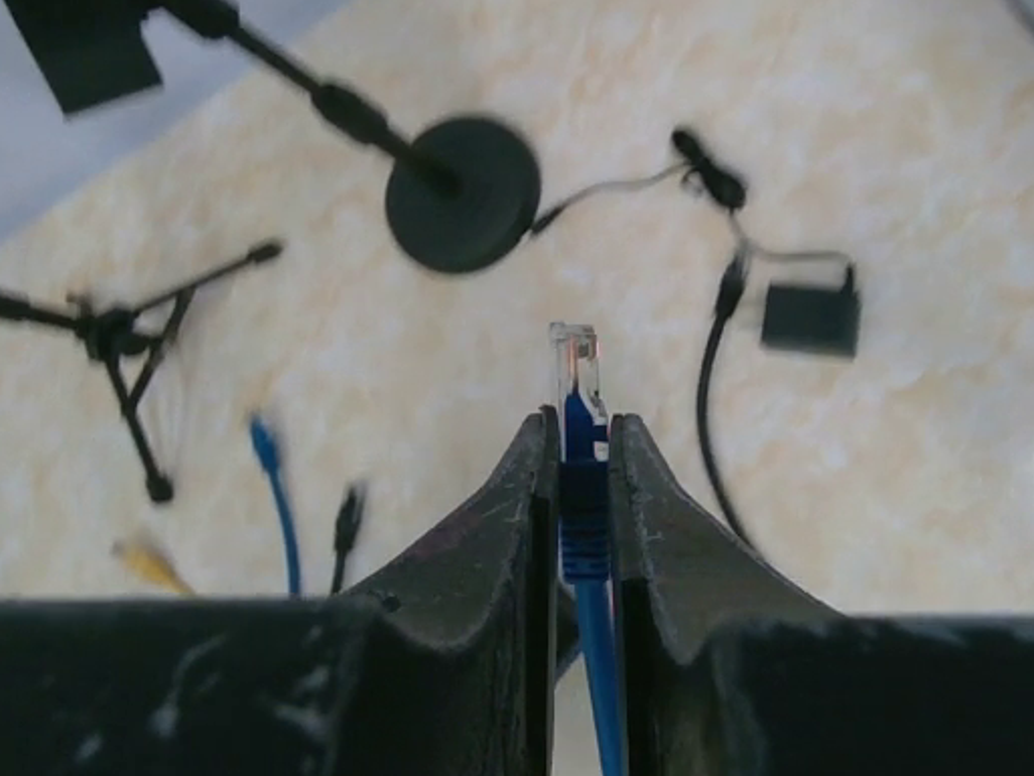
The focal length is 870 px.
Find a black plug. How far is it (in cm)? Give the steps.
Position in the image: (809, 313)
Endpoints: (767, 303), (859, 313)
Size in pixels = sqrt((859 - 767)^2 + (313 - 303)^2) = 93 px
Actual size: about 4.8 cm
Depth = focal length * actual size / size in pixels = 870 * 4.8 / 93 = 44.9 cm
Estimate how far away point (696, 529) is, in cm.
9.3
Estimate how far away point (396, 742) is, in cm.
3.4
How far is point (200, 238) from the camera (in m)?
0.65
